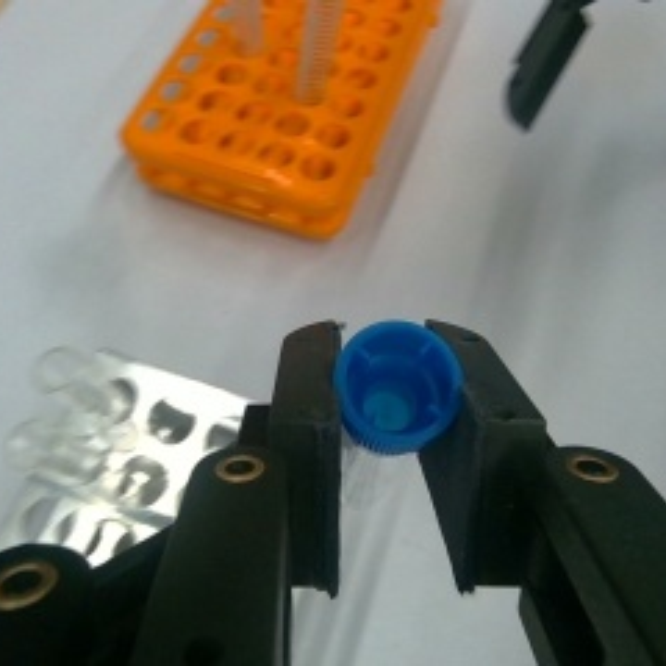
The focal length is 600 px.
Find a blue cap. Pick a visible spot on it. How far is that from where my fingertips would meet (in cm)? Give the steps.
Where the fingertips would meet: at (379, 367), depth ≈ 11.2 cm
Blue cap: at (395, 373), depth ≈ 9.3 cm
Forward = object depth - fingertip depth = 9.3 - 11.2 = -1.9 cm
Right of the fingertips ≈ 0.1 cm
Down from the fingertips ≈ 0.0 cm
Straight-line distance = sqrt(forward^2 + right^2 + down^2) = sqrt((-1.9)^2 + 0.1^2 + 0.0^2) = 1.9 cm
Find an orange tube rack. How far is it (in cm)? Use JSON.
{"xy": [265, 156], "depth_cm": 30.9}
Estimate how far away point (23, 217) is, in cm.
34.6
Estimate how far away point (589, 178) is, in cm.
36.1
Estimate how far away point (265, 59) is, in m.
0.333
